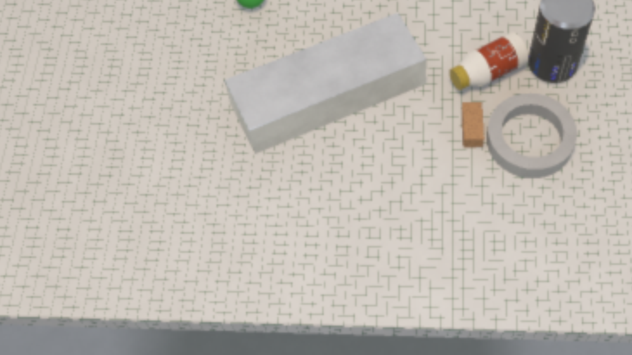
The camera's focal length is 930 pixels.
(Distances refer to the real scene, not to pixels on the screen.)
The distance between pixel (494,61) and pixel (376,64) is 14.9 cm.
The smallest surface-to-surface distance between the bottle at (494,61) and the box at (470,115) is 2.1 cm.
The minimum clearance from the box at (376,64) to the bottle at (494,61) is 3.0 cm.
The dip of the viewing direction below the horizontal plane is 61 deg.
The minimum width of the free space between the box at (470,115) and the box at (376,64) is 6.1 cm.
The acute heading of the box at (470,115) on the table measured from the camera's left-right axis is 88 deg.
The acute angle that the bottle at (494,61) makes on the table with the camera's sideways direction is 29 deg.
